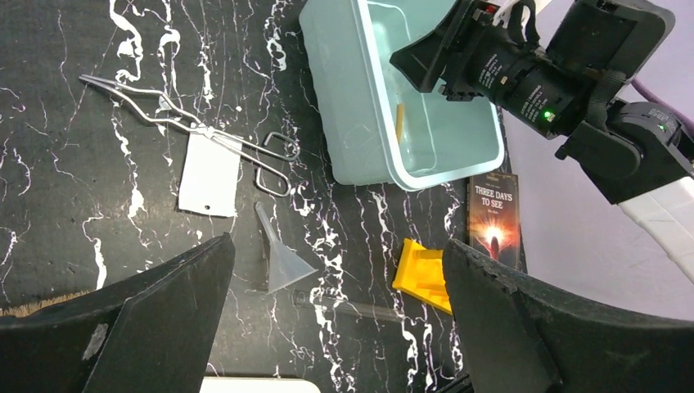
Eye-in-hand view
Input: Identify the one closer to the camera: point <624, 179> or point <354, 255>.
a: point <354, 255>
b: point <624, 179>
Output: b
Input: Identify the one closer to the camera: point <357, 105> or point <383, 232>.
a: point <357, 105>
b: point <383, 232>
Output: a
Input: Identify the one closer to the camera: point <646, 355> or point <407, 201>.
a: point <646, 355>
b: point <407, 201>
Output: a
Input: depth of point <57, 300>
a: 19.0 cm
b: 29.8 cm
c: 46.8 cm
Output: b
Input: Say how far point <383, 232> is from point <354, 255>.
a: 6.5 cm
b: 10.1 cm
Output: a
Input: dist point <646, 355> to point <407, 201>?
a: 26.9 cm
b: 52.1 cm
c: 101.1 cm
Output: b
